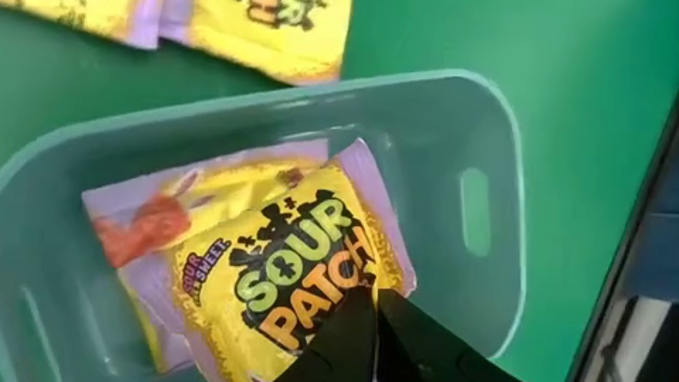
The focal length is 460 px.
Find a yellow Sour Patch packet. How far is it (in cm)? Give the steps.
Location: (266, 20)
Edge pixels: (161, 29), (347, 29)
Apparent size = 347 - 161 = 186 px
Actual size ~ 6.9 cm
Distance = focal length * actual size / apparent size = 460 * 6.9 / 186 = 17.1 cm
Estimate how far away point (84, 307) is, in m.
0.155
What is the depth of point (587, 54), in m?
0.247
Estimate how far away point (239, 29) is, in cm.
15.6
